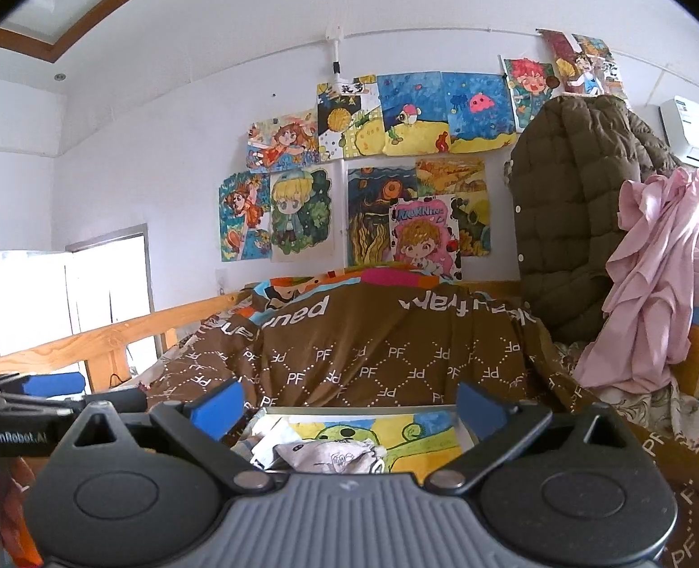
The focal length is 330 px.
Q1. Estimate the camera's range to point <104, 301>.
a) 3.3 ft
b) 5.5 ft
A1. b)

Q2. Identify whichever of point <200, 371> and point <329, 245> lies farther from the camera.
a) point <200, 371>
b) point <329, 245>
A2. b)

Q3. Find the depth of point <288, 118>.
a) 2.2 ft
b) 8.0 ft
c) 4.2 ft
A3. c)

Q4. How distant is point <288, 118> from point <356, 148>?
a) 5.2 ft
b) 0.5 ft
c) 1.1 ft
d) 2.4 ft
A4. c)

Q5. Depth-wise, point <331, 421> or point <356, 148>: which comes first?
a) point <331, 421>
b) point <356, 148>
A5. a)

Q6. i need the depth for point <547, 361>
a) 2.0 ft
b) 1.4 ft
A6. a)

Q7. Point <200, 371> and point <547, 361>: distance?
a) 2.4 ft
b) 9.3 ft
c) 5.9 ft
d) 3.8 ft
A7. a)

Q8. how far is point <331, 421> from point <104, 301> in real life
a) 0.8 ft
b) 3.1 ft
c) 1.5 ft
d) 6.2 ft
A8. d)

